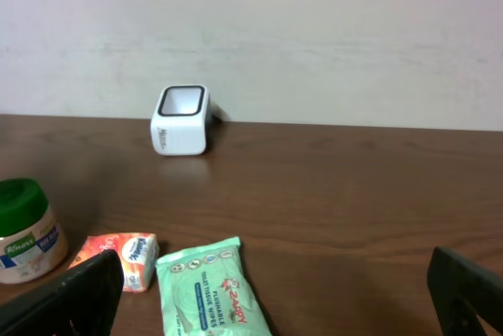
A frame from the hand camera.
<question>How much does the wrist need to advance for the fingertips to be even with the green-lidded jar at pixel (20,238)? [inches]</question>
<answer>5.7 in</answer>
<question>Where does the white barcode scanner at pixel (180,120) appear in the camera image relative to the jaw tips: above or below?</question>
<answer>Above</answer>
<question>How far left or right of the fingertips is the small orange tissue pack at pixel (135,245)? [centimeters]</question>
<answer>13.1 cm to the left</answer>
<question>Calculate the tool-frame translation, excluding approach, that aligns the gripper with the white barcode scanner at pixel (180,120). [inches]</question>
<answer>5.8 in to the left / 2.4 in down</answer>
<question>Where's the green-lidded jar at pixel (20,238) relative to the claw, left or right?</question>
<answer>Left</answer>
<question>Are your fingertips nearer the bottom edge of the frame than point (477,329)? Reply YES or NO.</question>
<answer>NO</answer>
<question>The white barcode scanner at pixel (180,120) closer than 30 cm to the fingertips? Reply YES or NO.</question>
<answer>NO</answer>
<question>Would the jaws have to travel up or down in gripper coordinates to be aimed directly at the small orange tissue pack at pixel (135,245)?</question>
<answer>Down</answer>
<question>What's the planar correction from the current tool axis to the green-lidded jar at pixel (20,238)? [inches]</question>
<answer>8.9 in to the left / 3.9 in down</answer>
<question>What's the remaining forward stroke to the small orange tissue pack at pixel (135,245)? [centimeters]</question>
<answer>15.7 cm</answer>
